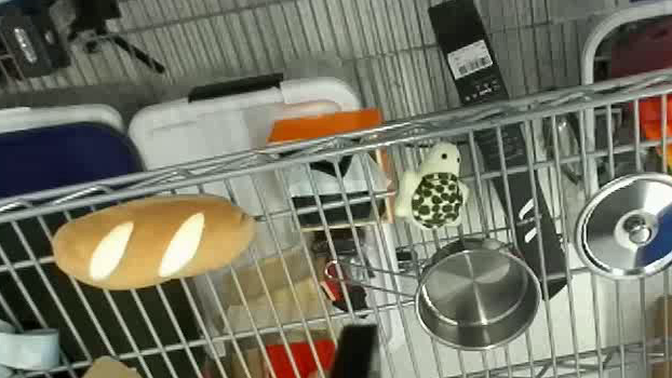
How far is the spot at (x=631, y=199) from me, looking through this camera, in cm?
It's 59.6 centimeters away.
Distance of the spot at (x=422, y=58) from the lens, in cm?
Estimated at 120.7 centimeters.
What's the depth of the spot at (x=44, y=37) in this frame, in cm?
The camera is 50.9 centimeters from the spot at (x=44, y=37).
